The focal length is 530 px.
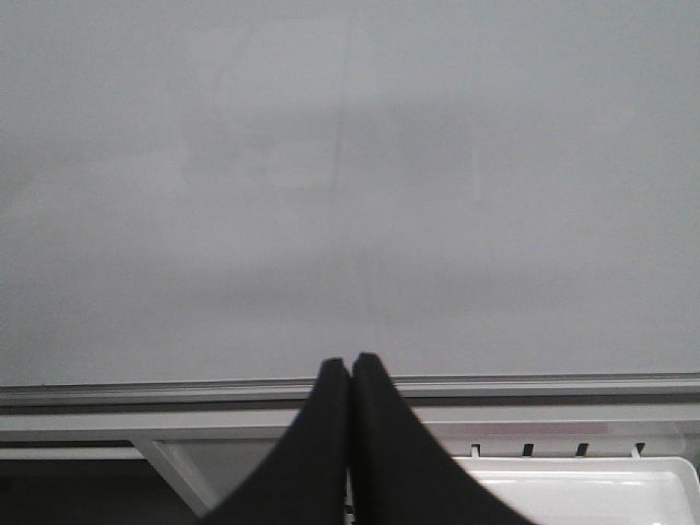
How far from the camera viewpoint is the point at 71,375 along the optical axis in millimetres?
367

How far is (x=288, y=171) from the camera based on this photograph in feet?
0.803

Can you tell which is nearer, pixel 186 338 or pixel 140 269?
pixel 140 269

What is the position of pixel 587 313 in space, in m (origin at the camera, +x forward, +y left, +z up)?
(0.295, -0.128, -0.034)

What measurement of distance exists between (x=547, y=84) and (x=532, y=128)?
0.062 ft

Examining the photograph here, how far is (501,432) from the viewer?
0.390 metres

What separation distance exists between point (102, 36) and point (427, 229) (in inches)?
6.32

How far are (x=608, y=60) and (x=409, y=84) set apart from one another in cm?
7.6

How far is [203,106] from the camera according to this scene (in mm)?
226

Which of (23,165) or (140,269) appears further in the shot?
(140,269)

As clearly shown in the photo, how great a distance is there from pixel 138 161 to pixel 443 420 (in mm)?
261

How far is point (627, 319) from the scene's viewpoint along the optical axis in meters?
0.298

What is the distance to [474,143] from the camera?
9.10 inches

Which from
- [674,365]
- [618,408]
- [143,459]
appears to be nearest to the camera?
[674,365]

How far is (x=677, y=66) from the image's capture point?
0.207 m

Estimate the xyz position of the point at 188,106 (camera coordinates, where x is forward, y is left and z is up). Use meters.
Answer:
(0.226, 0.070, 0.061)

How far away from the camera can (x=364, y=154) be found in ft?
0.778

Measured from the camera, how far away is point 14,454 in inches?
18.50

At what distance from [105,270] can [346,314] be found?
134 millimetres

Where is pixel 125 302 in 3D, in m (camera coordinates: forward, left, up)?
(0.311, 0.132, -0.030)

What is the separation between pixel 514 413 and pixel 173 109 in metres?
0.289

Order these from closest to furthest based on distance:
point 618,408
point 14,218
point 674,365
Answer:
point 14,218
point 674,365
point 618,408
